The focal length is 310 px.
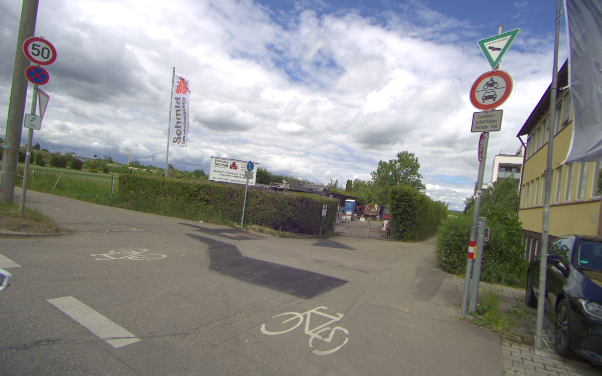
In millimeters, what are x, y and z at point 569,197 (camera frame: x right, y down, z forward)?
(11195, 46, 12949)

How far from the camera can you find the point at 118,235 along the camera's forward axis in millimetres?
8296

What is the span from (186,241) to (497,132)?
7835mm

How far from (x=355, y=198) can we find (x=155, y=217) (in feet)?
125

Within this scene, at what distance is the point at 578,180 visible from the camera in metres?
11.6

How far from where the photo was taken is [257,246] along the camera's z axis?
9535 millimetres

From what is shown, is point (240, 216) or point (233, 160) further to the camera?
point (233, 160)

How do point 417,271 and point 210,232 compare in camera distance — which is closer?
point 417,271

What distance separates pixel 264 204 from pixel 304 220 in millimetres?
2305

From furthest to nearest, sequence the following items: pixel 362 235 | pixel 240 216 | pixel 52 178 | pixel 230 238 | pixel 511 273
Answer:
1. pixel 52 178
2. pixel 362 235
3. pixel 240 216
4. pixel 230 238
5. pixel 511 273

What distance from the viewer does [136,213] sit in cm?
1548

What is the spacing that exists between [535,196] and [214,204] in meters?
18.5

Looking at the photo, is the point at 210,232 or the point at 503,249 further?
the point at 210,232

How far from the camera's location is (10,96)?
7.66 meters

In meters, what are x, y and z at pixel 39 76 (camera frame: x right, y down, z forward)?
(-6.47, -2.83, 7.62)

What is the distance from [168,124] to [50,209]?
7580 mm

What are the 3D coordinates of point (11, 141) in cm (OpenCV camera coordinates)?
(-726, -133, 772)

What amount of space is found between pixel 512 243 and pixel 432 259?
365 centimetres

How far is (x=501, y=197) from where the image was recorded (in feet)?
144

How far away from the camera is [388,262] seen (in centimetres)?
961

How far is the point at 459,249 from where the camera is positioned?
8.77 meters

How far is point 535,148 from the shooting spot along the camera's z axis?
19.9 meters

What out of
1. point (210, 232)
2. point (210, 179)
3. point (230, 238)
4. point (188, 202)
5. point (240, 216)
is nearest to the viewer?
point (230, 238)
